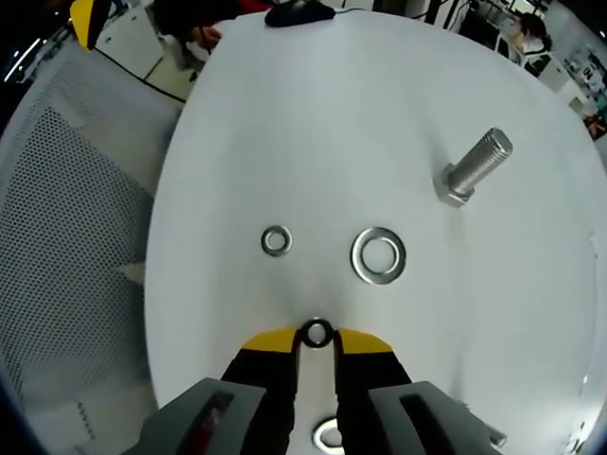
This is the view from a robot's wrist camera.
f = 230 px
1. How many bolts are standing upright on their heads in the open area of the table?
There is one bolt standing upright.
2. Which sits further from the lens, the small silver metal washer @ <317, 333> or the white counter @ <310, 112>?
the white counter
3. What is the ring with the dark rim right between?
The two gripper fingertips
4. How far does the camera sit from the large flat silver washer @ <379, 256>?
about 12.9 cm
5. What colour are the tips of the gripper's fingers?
The fingertips are yellow.
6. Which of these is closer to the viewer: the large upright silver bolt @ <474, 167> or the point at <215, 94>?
the large upright silver bolt @ <474, 167>
